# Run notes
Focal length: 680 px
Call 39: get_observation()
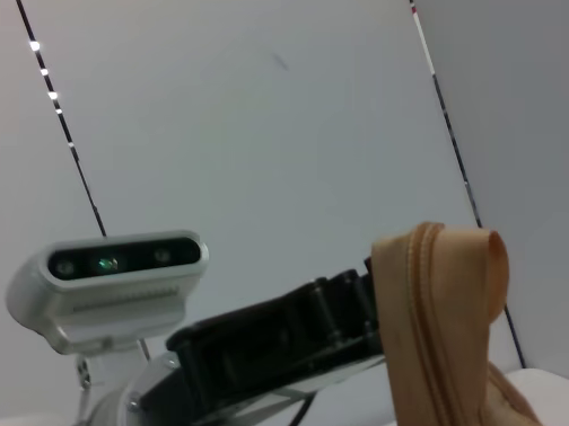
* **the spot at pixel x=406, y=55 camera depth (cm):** 83
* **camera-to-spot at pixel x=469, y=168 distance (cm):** 82
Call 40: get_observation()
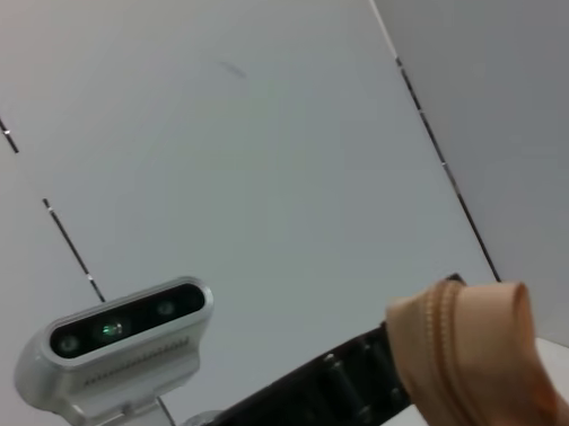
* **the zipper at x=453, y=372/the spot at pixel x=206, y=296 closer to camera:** zipper at x=453, y=372
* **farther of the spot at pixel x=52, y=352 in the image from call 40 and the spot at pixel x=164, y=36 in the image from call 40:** spot at pixel x=164, y=36 in the image from call 40
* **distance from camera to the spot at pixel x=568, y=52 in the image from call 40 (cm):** 58
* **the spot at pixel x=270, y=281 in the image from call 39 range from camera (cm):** 77
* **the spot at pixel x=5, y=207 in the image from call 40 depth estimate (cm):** 69
